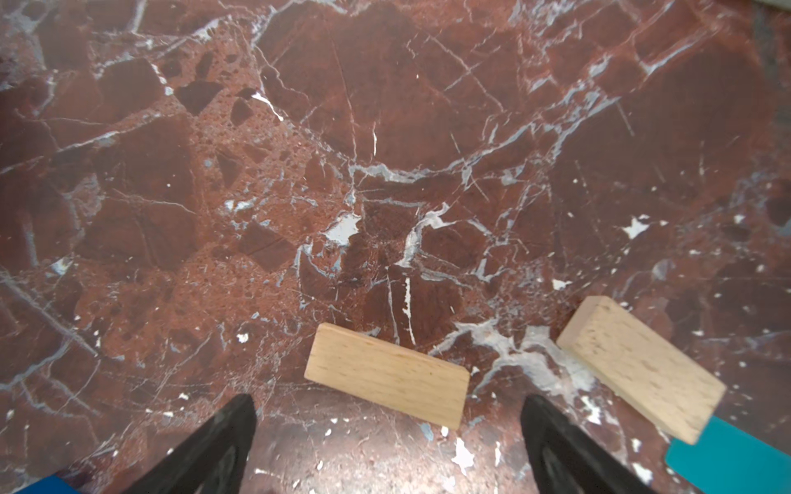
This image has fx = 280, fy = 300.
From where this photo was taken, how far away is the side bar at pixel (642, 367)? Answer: It's roughly 124 mm from the lens.
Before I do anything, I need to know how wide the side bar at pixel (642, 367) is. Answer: My estimate is 32 mm.
